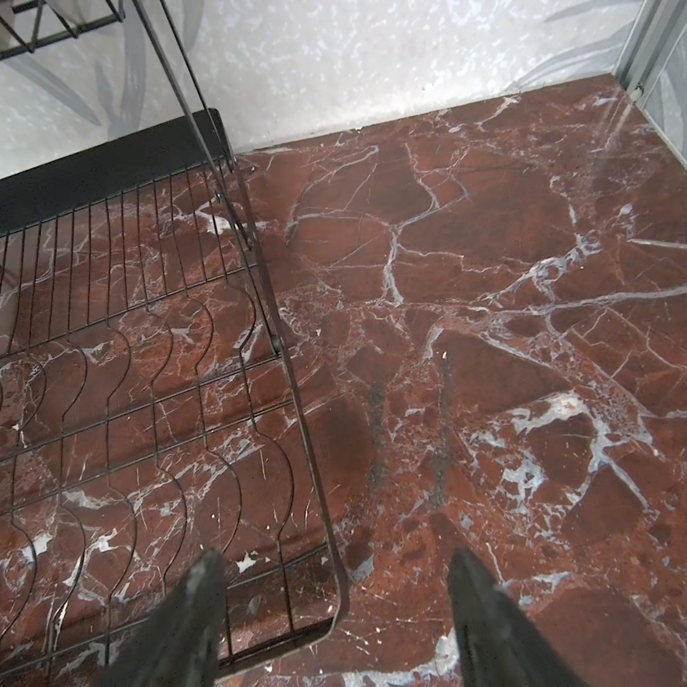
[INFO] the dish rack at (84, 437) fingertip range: 297 mm.
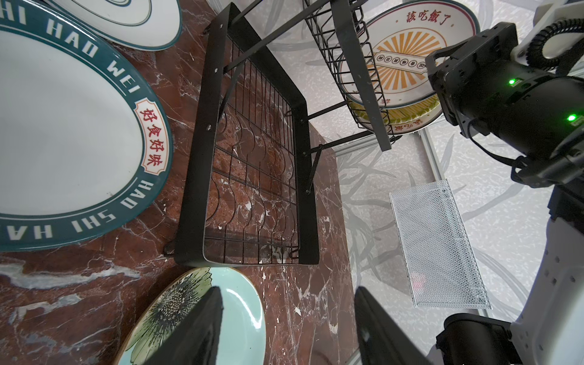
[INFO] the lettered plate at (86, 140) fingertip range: 240 mm.
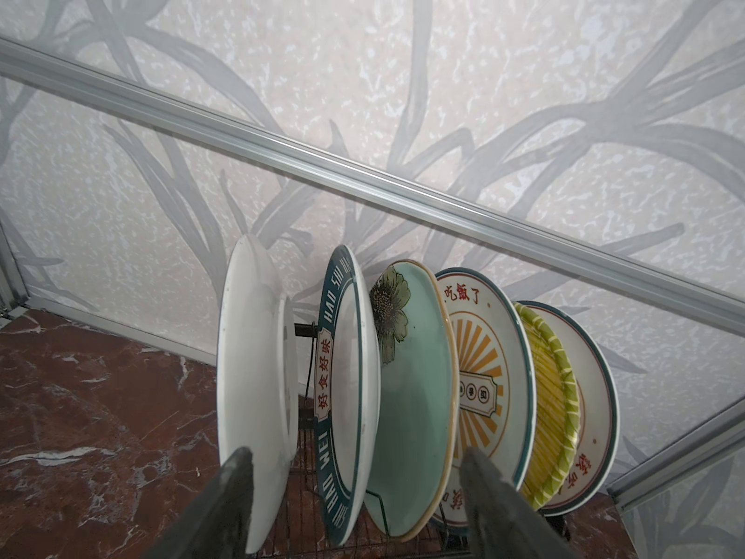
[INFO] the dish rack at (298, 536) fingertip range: 421 mm.
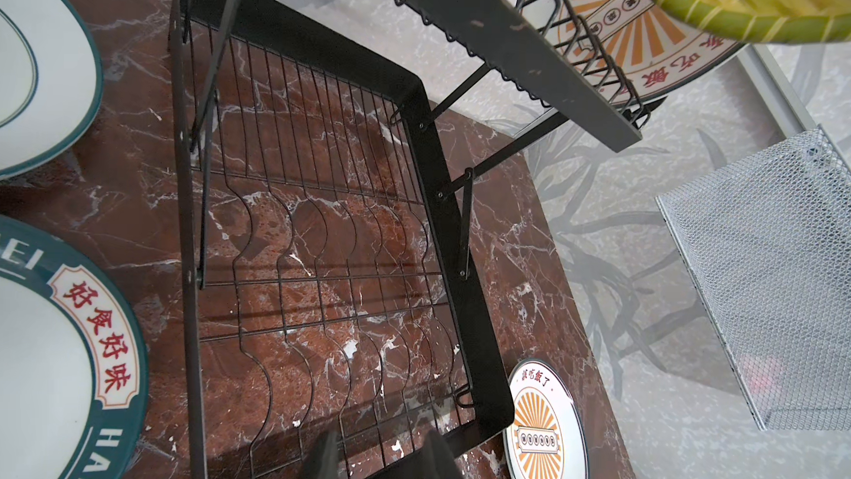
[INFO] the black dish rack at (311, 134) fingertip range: 351 mm.
